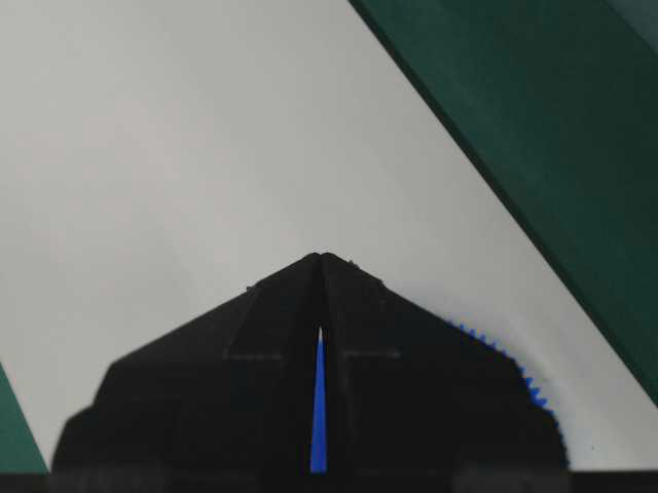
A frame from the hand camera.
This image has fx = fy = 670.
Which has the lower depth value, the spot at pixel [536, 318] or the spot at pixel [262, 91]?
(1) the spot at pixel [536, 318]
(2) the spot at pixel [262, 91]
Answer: 1
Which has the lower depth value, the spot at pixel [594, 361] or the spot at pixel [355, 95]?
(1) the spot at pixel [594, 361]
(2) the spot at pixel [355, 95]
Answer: 1
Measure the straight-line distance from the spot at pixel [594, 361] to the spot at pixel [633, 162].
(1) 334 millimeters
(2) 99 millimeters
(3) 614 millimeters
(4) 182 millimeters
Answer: 2
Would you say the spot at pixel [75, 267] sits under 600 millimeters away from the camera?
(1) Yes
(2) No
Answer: 1
